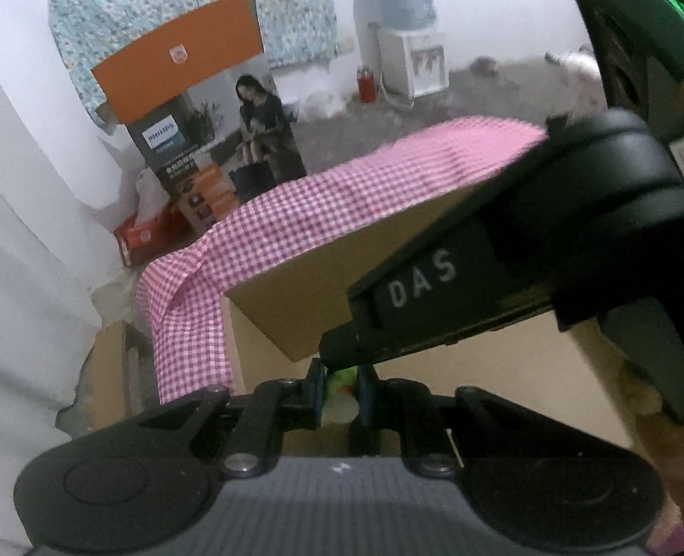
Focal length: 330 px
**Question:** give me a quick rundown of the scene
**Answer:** A black gripper is over a cardboard box, with a small green and pale object visible between its fingers. A checked cloth lies behind the box. Further back there's a Philips carton, a water dispenser and a few things on a grey floor against white walls.

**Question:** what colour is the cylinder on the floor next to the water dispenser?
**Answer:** It's red.

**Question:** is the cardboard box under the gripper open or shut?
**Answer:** Open at the top

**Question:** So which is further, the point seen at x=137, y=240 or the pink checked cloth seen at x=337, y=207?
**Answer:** The point seen at x=137, y=240 is farther.

